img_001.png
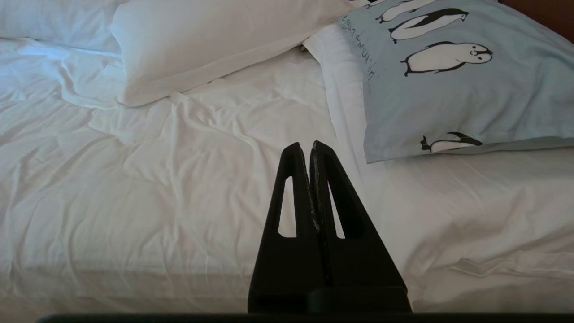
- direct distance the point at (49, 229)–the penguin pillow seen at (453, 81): 670 mm
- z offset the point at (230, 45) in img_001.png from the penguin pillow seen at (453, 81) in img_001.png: 416 mm
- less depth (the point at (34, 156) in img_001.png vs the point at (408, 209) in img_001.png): the point at (408, 209) in img_001.png
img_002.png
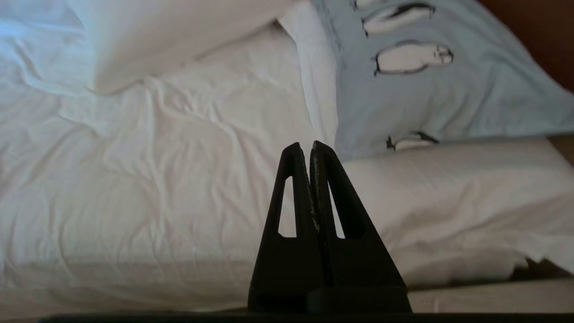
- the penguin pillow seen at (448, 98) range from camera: 431 mm
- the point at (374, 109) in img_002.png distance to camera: 430 mm
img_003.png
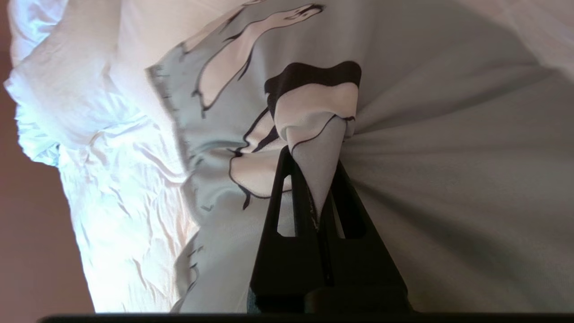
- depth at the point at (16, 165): 2055 mm
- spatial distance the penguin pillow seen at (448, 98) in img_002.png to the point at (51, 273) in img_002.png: 704 mm
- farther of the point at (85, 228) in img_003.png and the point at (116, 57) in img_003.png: the point at (85, 228) in img_003.png
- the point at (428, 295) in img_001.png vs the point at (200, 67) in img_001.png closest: the point at (428, 295) in img_001.png
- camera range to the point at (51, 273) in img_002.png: 492 mm
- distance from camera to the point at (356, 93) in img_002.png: 464 mm
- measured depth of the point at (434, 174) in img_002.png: 461 mm
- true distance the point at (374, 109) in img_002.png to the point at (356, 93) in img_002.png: 51 mm
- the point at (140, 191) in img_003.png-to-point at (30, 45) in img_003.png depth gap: 216 mm
